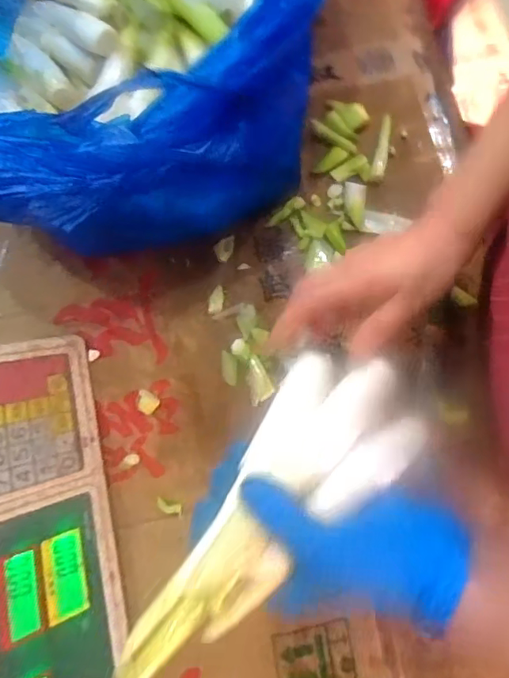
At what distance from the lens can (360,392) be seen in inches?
14.28

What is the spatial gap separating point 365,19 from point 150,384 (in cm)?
47.3

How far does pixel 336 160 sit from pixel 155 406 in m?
0.29

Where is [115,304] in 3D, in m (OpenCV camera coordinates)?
(-0.127, -0.045, 0.550)

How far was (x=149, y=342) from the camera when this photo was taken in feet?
1.77

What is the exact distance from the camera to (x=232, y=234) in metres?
0.53

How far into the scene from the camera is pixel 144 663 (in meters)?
0.32

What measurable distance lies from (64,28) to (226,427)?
1.442 feet

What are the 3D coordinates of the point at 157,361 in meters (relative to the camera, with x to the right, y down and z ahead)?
(-0.083, 0.009, 0.537)

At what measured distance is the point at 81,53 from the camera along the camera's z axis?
0.53 metres

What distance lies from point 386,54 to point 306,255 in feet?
0.87

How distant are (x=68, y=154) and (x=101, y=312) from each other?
18.1 cm

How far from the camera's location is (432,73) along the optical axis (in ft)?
1.71

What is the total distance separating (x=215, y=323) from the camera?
532 mm

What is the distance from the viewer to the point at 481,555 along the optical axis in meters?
0.33

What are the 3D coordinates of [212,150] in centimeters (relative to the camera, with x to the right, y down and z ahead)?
(-3.2, -15.7, 41.1)

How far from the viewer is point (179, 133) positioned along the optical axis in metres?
0.40

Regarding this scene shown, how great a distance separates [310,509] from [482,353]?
0.22 meters
